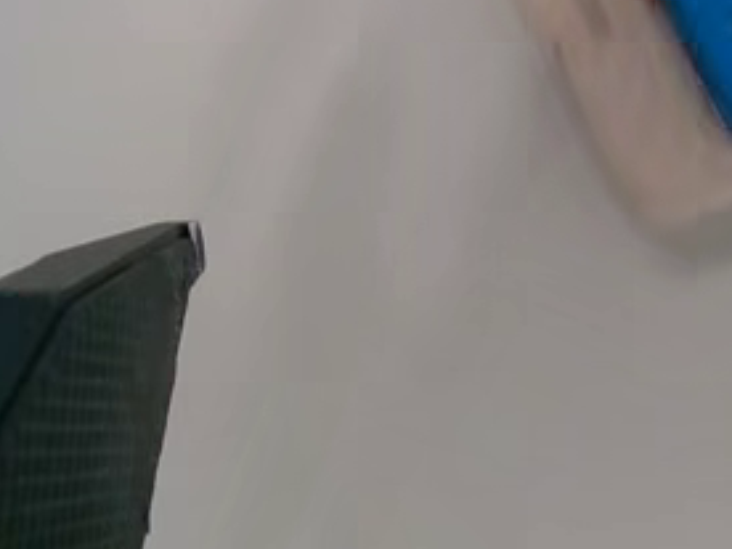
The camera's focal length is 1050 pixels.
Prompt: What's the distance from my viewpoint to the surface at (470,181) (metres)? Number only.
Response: 0.159

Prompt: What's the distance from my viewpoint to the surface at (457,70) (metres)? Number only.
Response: 0.168

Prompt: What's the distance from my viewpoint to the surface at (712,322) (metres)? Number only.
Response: 0.145

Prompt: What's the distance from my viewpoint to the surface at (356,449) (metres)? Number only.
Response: 0.144

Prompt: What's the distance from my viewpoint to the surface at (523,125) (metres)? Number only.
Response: 0.160

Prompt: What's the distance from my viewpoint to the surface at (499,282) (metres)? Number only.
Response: 0.152

